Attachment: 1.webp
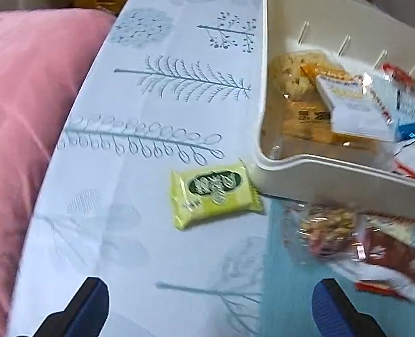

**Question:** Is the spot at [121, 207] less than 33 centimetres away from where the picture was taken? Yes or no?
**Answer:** yes

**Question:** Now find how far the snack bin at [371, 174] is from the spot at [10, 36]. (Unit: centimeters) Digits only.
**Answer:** 68.0

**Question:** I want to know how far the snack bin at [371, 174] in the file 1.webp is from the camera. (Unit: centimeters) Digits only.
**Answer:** 20.3

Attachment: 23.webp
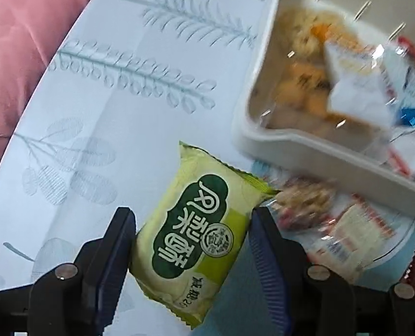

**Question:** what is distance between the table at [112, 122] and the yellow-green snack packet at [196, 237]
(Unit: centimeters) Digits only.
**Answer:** 16.6

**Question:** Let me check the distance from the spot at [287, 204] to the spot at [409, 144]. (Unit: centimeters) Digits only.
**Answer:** 11.7

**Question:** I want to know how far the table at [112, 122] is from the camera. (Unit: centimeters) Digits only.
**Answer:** 24.4

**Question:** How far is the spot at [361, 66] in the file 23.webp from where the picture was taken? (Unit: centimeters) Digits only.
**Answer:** 20.8

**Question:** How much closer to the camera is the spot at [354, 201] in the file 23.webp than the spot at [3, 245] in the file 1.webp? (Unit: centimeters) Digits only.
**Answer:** 11.0

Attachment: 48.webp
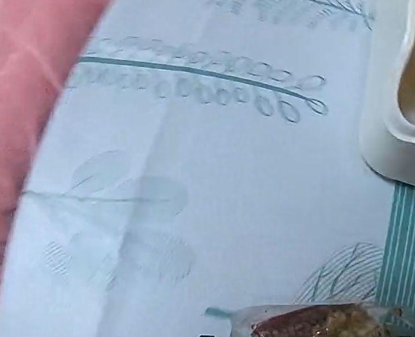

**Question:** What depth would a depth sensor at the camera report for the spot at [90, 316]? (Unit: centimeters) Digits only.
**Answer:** 18.4

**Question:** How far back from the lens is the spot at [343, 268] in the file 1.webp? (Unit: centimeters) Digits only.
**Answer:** 25.6

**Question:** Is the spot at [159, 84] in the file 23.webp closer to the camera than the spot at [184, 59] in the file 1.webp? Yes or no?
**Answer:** yes

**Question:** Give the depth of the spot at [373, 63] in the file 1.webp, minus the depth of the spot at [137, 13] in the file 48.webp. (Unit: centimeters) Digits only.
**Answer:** 13.2

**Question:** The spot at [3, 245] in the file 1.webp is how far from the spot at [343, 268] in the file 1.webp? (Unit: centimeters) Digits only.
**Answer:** 43.3

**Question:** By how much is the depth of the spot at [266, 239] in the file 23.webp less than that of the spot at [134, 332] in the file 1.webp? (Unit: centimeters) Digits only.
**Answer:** 10.9

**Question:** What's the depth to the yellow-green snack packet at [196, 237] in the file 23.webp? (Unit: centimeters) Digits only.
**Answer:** 11.3

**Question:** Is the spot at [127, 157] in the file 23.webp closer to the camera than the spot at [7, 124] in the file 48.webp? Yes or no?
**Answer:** yes

